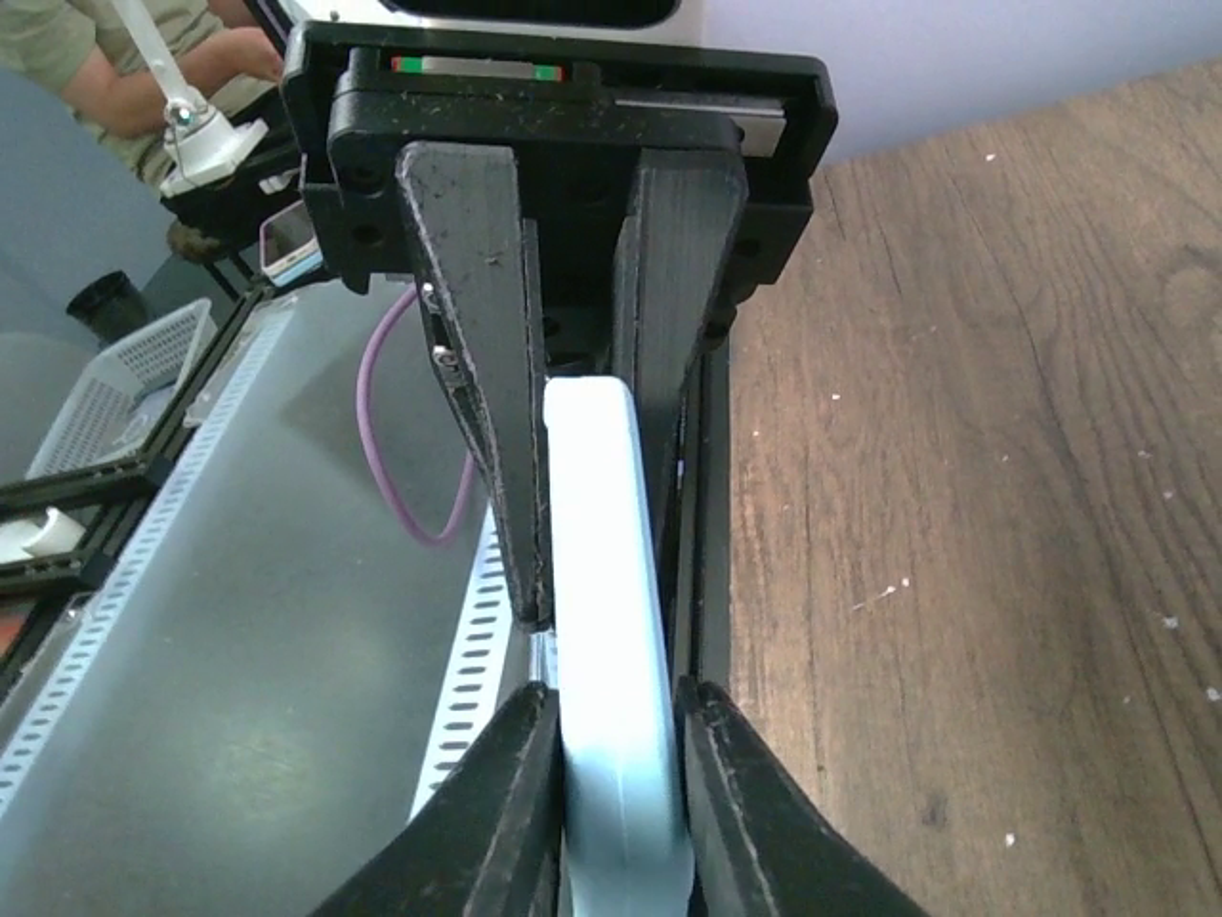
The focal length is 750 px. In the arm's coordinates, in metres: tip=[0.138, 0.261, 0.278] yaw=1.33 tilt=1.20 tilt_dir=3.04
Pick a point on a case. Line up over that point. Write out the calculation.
Case: pixel (608, 612)
Going straight down, the gripper lands at: (619, 727)
Error right in the picture ≈ 0.004 m
Error up in the picture ≈ 0.005 m
Picture right, in the arm's axes = (cos(yaw), sin(yaw)) = (cos(1.33), sin(1.33)) = (0.238, 0.971)
Picture up, in the arm's axes = (-sin(yaw), cos(yaw)) = (-0.971, 0.238)
Move = error right * picture right + error up * picture up = 0.004 * (0.238, 0.971) + 0.005 * (-0.971, 0.238) = (-0.004, 0.005) m
Target = tip + move = (0.138, 0.261) + (-0.004, 0.005) = (0.134, 0.266) m
Distance to move = sqrt((-0.004)^2 + 0.005^2) = 0.006 m
Already lined up (within 0.02 m)? 0.006 < 0.02, so yes
